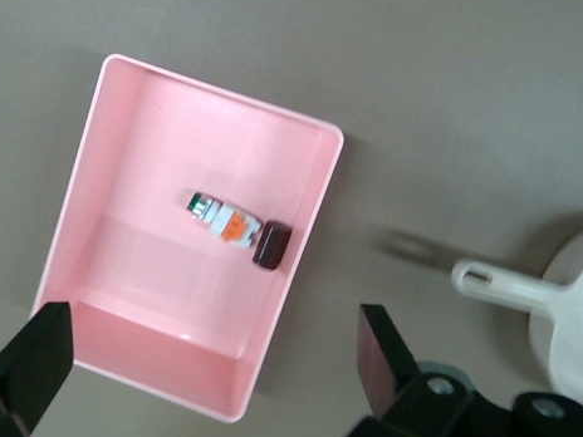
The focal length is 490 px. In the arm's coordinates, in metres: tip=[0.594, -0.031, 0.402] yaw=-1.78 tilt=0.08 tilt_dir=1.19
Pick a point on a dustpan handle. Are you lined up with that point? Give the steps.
Dustpan handle: at (485, 281)
Going straight down, the gripper lands at: (265, 175)
Error right in the image ~ 0.232 m
Error up in the image ~ -0.109 m
Image right, in the arm's axes = (cos(yaw), sin(yaw)) = (cos(-1.78), sin(-1.78)) = (-0.208, -0.978)
Image up, in the arm's axes = (-sin(yaw), cos(yaw)) = (0.978, -0.208)
Move = error right * image right + error up * image up = 0.232 * (-0.208, -0.978) + (-0.109) * (0.978, -0.208) = (-0.155, -0.204) m
New position = tip + move = (0.594, -0.031) + (-0.155, -0.204) = (0.439, -0.235) m
Length of the move = sqrt((-0.155)**2 + (-0.204)**2) = 0.256 m
Lined up (within 0.02 m)? 0.256 >= 0.02, so no
